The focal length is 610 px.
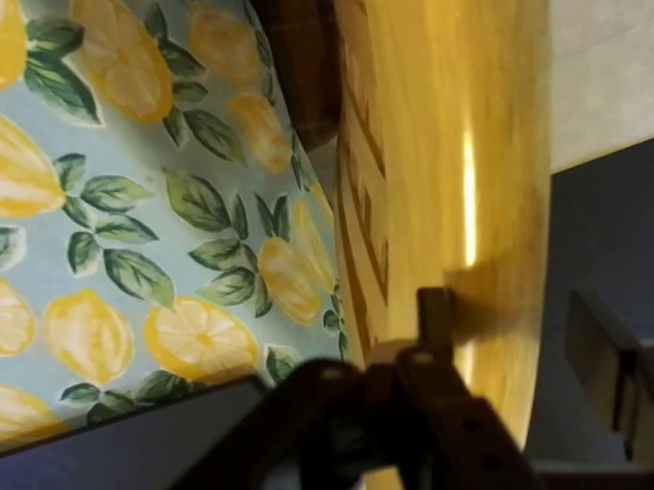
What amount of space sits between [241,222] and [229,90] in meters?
0.12

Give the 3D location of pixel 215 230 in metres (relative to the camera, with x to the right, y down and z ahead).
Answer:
(-0.071, -0.009, 0.413)

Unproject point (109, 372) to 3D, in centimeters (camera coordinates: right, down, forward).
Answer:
(-15.9, 9.5, 47.3)

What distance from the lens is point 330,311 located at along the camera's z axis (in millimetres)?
531

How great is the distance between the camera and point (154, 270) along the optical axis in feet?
1.38

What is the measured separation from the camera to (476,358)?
15.8 cm

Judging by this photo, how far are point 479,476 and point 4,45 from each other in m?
0.36

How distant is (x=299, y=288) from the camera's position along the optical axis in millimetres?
492

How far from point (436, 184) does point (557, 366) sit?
4.513 feet

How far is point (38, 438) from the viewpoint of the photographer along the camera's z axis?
0.52 m

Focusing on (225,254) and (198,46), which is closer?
(225,254)

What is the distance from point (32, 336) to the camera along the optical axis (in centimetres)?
46.4

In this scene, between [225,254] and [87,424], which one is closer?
[225,254]

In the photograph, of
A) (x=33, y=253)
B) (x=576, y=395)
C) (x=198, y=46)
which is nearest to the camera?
(x=33, y=253)

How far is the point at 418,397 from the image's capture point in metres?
0.11

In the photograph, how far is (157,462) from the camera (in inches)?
19.40

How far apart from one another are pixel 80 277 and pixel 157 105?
0.13 meters

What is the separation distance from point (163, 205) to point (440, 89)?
0.28 metres

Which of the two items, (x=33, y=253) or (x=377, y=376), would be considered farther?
(x=33, y=253)

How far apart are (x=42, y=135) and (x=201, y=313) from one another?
5.72 inches

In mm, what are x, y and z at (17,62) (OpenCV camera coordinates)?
(-166, -99, 358)

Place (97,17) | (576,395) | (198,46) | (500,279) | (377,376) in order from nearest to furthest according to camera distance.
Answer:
(377,376), (500,279), (97,17), (198,46), (576,395)

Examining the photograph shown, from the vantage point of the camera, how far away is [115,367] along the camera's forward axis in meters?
0.47
